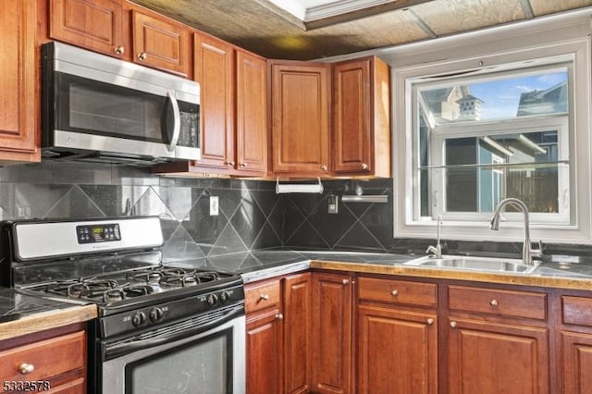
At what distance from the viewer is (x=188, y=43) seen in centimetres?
240

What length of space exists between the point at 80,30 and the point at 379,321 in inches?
79.0

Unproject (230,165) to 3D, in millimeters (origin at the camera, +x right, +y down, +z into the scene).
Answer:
(-370, -181, 2650)

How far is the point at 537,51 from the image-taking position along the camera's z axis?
271cm

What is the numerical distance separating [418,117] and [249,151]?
1.21m

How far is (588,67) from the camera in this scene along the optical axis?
2.56 meters

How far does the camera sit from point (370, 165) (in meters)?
2.91

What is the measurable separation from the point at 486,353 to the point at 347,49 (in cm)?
206

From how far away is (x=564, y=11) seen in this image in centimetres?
253

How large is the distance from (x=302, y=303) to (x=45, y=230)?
54.2 inches

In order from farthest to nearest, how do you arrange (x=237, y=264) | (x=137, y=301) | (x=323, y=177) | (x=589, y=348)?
(x=323, y=177) → (x=237, y=264) → (x=589, y=348) → (x=137, y=301)

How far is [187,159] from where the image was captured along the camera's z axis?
230cm

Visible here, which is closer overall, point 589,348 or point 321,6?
point 589,348

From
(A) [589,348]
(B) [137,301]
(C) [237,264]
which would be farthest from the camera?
(C) [237,264]

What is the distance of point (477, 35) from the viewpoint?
112 inches

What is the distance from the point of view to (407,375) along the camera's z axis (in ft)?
8.07

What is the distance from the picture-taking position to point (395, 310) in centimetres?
251

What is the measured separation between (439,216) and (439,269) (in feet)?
2.14

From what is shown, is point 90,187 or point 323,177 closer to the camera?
point 90,187

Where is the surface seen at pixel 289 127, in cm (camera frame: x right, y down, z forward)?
(-4, -45, 300)

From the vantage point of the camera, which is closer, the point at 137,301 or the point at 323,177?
the point at 137,301

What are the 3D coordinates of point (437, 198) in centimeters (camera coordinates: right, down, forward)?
(95, 1, 314)

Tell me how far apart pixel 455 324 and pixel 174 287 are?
138cm
